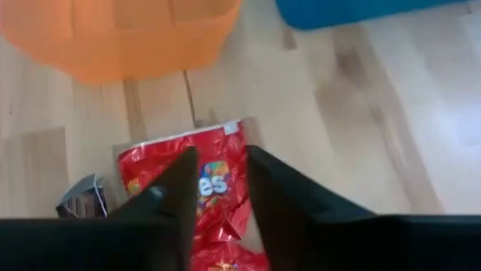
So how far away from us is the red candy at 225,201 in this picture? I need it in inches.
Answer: 6.8
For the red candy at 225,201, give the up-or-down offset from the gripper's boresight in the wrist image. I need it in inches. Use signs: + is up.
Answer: -2.2
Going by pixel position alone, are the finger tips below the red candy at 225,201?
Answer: no
